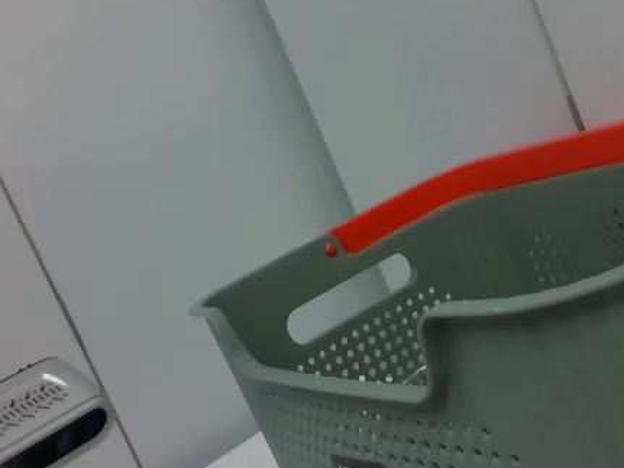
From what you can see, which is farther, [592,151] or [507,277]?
[507,277]

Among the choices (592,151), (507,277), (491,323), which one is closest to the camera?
(491,323)

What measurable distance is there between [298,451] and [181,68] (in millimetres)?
540

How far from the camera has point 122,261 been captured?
34.73 inches

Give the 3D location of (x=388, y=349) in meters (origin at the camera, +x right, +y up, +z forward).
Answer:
(0.056, -0.085, 0.640)

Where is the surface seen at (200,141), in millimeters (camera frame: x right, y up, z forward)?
(-118, 98, 928)

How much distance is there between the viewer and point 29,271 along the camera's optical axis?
83.9cm

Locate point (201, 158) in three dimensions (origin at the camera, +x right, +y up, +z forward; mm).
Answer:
(-117, 80, 928)

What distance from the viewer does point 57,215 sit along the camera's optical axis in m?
0.855

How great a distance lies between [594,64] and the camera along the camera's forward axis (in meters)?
0.559

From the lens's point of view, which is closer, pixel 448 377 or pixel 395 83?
pixel 448 377

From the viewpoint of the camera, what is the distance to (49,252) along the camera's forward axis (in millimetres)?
849

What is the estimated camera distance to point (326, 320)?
0.998 metres

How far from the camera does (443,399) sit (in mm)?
335

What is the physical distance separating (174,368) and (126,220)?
6.26 inches

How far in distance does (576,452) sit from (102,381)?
645mm

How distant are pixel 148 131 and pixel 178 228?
0.105 metres

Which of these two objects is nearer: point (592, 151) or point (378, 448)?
point (378, 448)

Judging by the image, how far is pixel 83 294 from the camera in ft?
2.828

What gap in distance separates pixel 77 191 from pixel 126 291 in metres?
0.111

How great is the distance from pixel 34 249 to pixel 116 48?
220 millimetres

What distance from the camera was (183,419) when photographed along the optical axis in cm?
90.1

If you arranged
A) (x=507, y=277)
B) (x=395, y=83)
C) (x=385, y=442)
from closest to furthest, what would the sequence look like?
(x=385, y=442) < (x=507, y=277) < (x=395, y=83)
